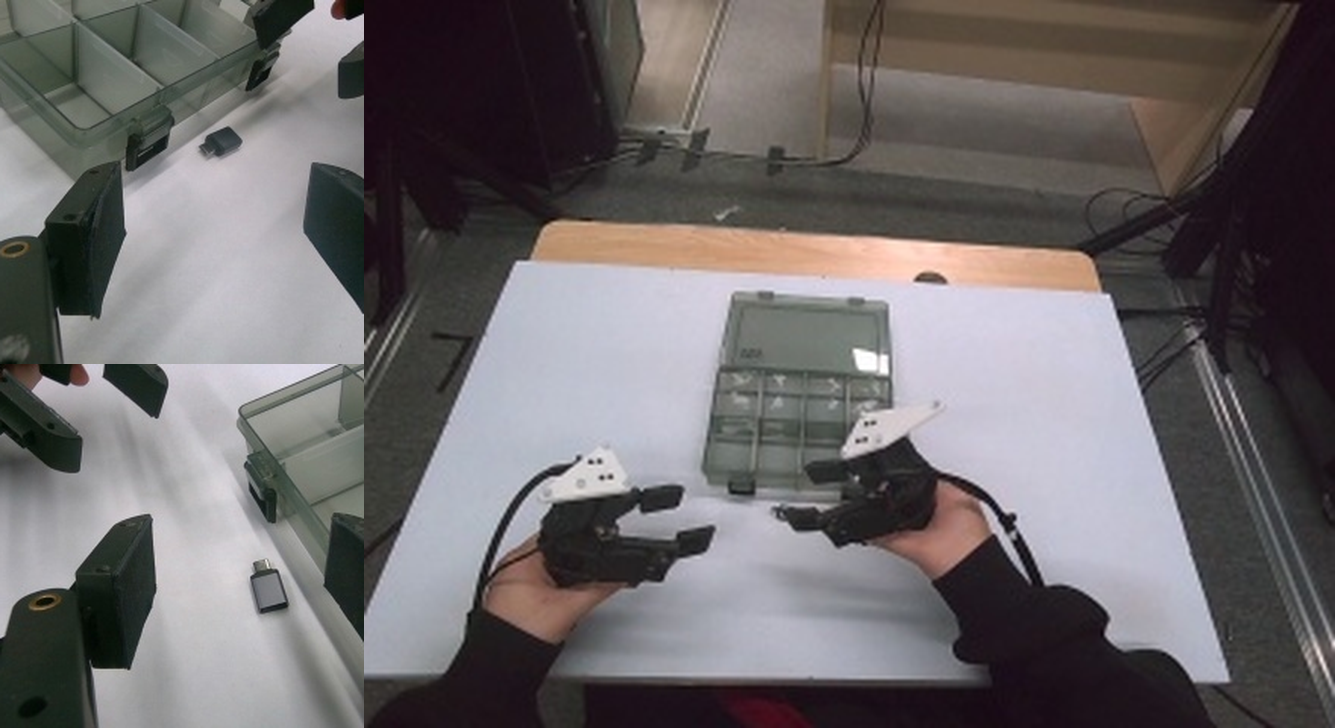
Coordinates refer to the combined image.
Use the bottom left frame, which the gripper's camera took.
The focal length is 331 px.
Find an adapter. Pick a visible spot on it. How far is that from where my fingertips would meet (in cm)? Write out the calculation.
Where the fingertips would meet: pixel (244, 564), depth ≈ 11.2 cm
Adapter: pixel (269, 590), depth ≈ 15.5 cm
Forward = object depth - fingertip depth = 15.5 - 11.2 = 4.3 cm
Right of the fingertips ≈ 1.5 cm
Down from the fingertips ≈ 1.5 cm
Distance = √(forward² + right² + down²) = √(4.3² + 1.5² + 1.5²) = 4.8 cm
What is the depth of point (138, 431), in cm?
25.6
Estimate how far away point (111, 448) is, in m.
0.25
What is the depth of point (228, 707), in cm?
14.0
